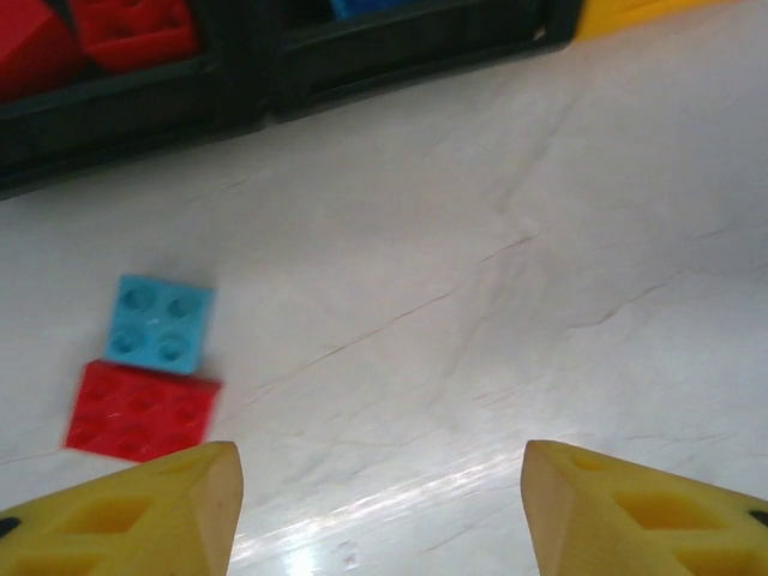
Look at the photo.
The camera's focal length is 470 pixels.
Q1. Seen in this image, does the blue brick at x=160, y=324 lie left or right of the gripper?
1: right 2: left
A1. 2

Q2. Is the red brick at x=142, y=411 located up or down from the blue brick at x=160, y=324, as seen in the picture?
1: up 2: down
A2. 2

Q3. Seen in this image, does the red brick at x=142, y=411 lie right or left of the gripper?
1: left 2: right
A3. 1

